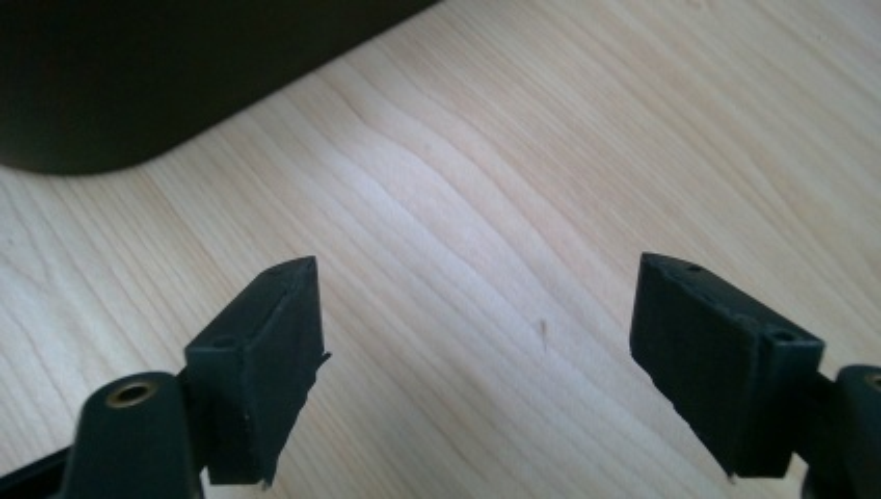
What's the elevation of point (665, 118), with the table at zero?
0.000 meters

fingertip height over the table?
0.036 meters

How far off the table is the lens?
0.139 meters

